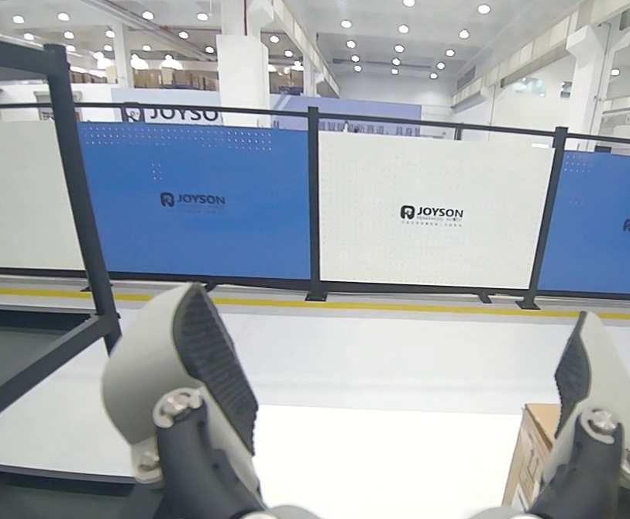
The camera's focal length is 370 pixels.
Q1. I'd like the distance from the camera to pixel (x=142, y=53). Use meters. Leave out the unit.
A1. 6.15

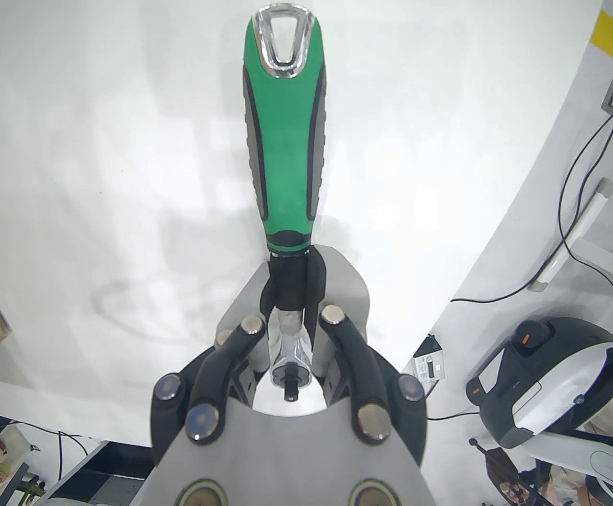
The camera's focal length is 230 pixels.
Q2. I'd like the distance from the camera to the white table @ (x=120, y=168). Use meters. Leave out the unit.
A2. 0.10

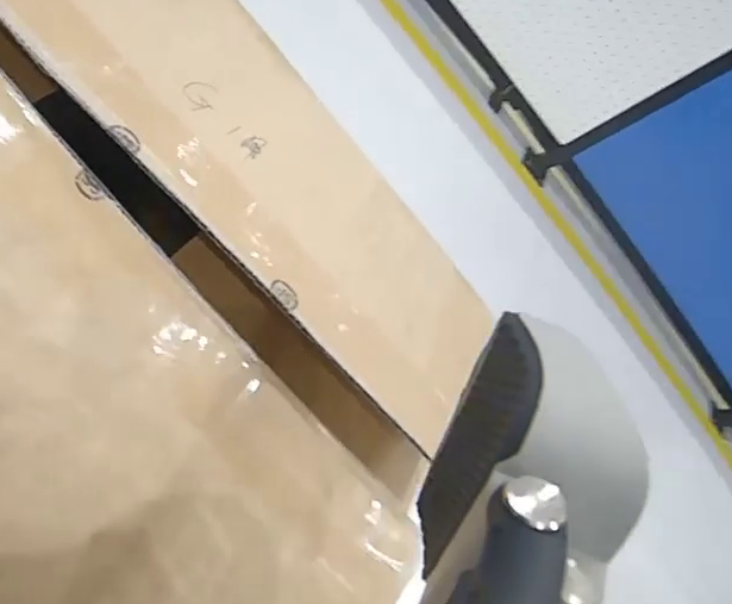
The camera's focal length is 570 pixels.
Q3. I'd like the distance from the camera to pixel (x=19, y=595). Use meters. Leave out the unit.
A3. 0.11

